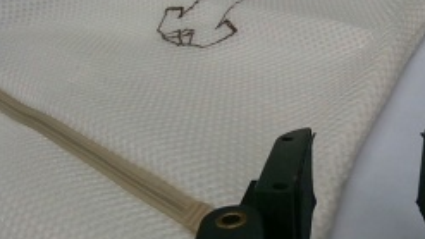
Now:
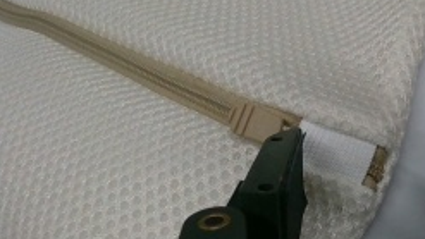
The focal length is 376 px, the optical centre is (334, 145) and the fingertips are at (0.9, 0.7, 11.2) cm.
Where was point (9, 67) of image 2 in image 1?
[7, 162]
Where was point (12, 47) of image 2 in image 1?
[13, 143]
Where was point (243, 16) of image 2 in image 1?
[208, 130]
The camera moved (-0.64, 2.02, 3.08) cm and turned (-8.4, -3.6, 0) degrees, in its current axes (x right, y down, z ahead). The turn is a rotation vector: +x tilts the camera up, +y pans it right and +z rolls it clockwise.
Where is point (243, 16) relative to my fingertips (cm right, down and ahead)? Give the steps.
In image 1: (208, 130)
Lens distortion: small
With the camera's turn undone = (208, 130) rotated by (8.4, 3.6, 0) degrees = (232, 75)
Parallax in y = 75 - 16 = 59 px
Pixels from centre = 75 - 145 = -70 px
Depth = (focal length * move down - pixels from centre * move ahead) / parallax = (376 * 2.02 - (-70) * 3.08) / 59 = (759.52 - (-215.6)) / 59 = 975.12 / 59 = 16.5 cm
Right of the camera = (x - centre x) * depth / focal length = (243 - 334) * 16.5 / 376 = -4.0 cm
Down from the camera = (y - centre y) * depth / focal length = (16 - 145) * 16.5 / 376 = -5.7 cm
Offset = (right, down, depth) - fingertips = (-4.0, -5.7, 16.5) - (0.9, 0.7, 11.2) = (-4.9, -6.4, 5.3) cm
Between the fingers? no
